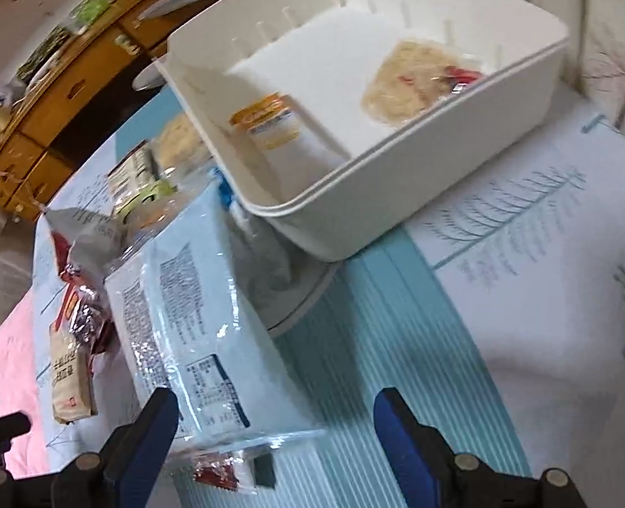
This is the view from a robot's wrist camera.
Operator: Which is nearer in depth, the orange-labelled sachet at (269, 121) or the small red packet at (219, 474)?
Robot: The small red packet
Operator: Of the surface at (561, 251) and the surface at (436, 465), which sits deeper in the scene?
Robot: The surface at (561, 251)
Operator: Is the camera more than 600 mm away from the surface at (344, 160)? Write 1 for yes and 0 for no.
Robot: 0
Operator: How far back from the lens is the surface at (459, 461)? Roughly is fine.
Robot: 71 mm
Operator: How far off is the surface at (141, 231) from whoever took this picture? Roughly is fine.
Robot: 242 mm
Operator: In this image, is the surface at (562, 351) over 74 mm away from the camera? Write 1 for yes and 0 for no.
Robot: 1
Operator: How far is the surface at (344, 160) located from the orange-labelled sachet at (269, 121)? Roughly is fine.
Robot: 76 mm
